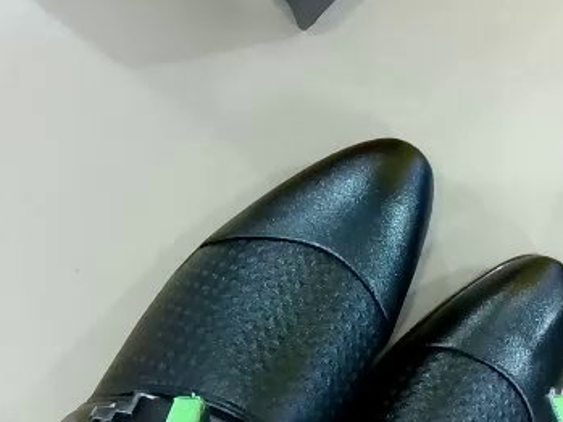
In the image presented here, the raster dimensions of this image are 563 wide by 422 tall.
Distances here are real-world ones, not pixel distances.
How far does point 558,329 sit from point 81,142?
0.782 ft

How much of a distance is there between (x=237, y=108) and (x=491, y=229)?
0.14m

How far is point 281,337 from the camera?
20.0 centimetres

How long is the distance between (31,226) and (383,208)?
166 mm

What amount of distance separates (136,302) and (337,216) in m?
0.10

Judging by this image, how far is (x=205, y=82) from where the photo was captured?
285 millimetres

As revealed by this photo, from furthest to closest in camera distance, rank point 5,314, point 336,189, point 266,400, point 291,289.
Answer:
1. point 5,314
2. point 336,189
3. point 291,289
4. point 266,400

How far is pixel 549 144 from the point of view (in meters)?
0.28

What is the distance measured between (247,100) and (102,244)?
0.10 metres

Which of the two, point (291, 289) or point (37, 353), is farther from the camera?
point (37, 353)

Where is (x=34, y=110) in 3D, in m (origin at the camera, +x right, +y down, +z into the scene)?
(-0.127, -0.052, 0.279)

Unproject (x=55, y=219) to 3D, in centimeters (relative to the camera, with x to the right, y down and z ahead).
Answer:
(-10.9, 0.3, 26.7)

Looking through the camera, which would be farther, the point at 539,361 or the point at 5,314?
the point at 5,314

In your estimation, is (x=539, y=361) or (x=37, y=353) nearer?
(x=539, y=361)

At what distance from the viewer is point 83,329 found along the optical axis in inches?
10.13

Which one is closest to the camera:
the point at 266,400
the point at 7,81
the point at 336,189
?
the point at 266,400

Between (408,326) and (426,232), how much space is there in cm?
4.5

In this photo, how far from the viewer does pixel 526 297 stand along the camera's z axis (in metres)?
0.23

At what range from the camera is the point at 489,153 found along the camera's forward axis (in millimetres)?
281

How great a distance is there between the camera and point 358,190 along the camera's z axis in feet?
0.76

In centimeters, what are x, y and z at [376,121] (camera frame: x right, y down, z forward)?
(4.6, -4.5, 28.4)

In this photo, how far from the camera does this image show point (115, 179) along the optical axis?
27.3 cm

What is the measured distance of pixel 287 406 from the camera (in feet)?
0.60
